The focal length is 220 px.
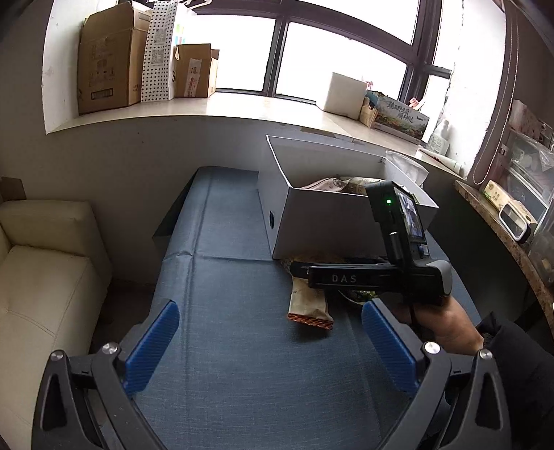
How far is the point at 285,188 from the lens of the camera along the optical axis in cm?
27.0

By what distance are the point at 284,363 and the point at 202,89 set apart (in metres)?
0.827

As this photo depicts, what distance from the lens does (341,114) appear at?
0.824 m

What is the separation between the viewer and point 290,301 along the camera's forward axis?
25.7 cm

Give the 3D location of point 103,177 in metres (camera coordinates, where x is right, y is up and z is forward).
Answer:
(-0.499, 0.145, 0.488)

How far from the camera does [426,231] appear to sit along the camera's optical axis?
0.487 metres

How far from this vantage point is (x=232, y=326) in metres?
0.231

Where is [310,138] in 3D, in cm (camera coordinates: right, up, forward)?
(8.3, 21.3, 51.5)

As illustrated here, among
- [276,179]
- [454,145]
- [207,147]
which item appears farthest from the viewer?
[454,145]

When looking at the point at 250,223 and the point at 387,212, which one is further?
the point at 250,223

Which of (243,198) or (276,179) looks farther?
(243,198)

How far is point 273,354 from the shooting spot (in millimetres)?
214

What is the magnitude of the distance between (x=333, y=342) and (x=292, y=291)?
3.27 inches

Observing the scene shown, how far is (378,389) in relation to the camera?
18.8 cm

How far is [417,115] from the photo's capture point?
754 mm

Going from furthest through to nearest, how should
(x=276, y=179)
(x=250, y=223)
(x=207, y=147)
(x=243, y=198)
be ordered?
(x=207, y=147) > (x=243, y=198) > (x=250, y=223) > (x=276, y=179)

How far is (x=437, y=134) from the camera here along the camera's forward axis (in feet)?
2.341

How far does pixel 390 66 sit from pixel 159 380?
141.5cm

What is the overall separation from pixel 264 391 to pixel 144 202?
0.582 m

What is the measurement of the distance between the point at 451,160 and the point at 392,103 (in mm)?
332

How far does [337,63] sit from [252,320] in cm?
113.1

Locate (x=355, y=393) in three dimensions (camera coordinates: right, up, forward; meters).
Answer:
(0.089, -0.186, 0.185)

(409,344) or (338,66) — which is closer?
(409,344)
